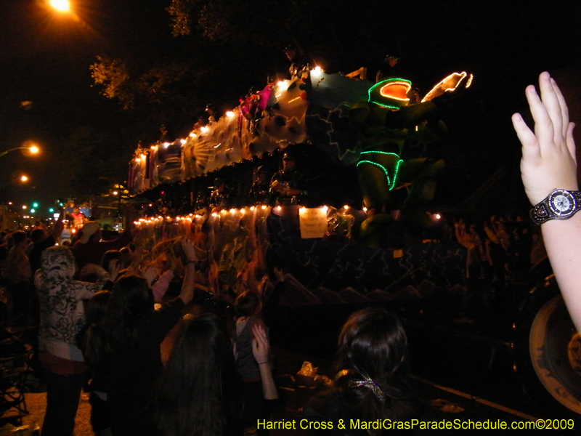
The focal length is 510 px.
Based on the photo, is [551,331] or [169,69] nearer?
[551,331]

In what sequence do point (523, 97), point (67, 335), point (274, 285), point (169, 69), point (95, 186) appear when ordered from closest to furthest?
1. point (67, 335)
2. point (274, 285)
3. point (523, 97)
4. point (169, 69)
5. point (95, 186)

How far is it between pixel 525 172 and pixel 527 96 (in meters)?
0.21

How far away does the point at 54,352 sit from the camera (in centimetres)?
394

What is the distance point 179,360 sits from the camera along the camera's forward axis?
2361mm

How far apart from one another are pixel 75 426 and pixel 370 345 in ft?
14.0

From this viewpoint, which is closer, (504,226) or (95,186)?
(504,226)

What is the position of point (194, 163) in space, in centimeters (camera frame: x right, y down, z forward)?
(-250, -143, 1322)

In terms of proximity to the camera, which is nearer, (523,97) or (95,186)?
(523,97)

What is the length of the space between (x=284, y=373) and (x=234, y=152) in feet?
17.7

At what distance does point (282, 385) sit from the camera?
6.23 metres

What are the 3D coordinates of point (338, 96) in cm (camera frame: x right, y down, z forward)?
(76, -192, 800)

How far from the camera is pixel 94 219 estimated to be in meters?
11.6

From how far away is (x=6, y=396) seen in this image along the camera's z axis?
6.05m

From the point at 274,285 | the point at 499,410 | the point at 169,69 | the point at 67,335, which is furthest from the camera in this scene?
the point at 169,69

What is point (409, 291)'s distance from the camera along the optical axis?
8688 millimetres

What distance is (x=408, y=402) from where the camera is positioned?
6.46 ft

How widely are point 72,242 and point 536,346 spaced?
9547mm

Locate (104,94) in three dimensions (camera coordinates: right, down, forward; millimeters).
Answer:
(-7486, -4966, 20406)

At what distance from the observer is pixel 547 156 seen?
136 centimetres

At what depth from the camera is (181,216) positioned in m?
15.0

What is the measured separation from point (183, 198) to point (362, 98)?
8951mm

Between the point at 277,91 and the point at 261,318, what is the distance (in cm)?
531
